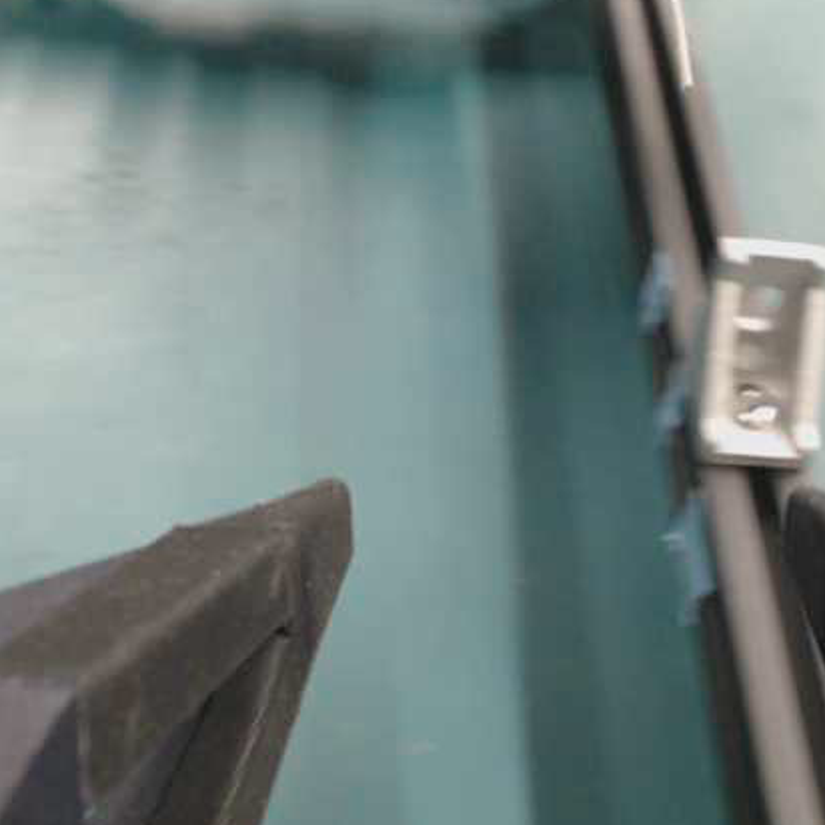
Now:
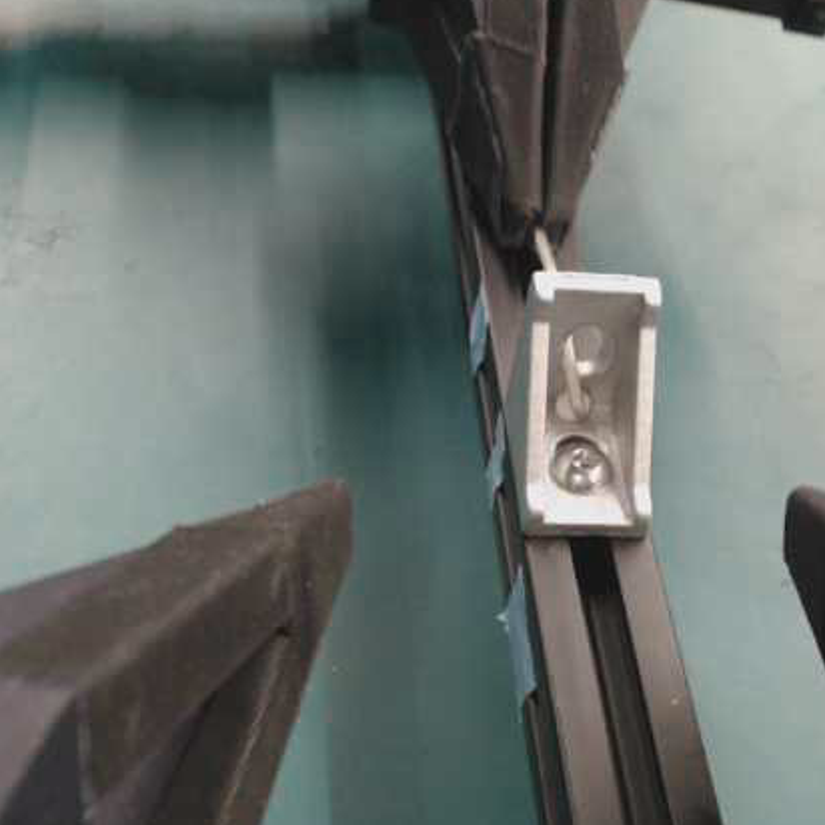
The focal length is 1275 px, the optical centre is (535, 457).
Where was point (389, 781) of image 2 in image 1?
[573, 670]
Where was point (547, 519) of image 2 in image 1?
[723, 449]
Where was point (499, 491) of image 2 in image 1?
[674, 430]
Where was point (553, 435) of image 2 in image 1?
[731, 379]
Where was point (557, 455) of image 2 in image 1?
[733, 396]
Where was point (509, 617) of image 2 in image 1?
[677, 535]
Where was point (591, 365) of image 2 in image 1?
[763, 322]
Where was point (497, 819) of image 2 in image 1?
[665, 706]
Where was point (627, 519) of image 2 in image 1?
[793, 453]
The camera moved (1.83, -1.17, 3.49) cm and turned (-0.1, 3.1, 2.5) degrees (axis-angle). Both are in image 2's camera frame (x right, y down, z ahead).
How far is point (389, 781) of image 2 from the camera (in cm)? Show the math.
Same point in image 1: (573, 670)
Lens distortion: small
With the camera's turn undone = (573, 670) rotated by (0.1, -3.1, -2.5) degrees = (513, 667)
Parallax in x = 513 - 389 = 124 px
Pixels from centre = 513 - 535 = -22 px
Depth = (focal length * move right - pixels from centre * move ahead) / parallax = (1275 * 1.83 - (-22) * 3.49) / 124 = (2333.25 - (-76.78)) / 124 = 2410.03 / 124 = 19.4 cm
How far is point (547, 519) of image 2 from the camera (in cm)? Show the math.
Same point in image 1: (723, 449)
Lens distortion: small
With the camera's turn undone = (723, 449) rotated by (0.1, -3.1, -2.5) degrees = (652, 440)
Parallax in x = 652 - 547 = 105 px
Pixels from centre = 652 - 535 = 117 px
Depth = (focal length * move right - pixels from centre * move ahead) / parallax = (1275 * 1.83 - 117 * 3.49) / 105 = (2333.25 - 408.33) / 105 = 1924.92 / 105 = 18.3 cm
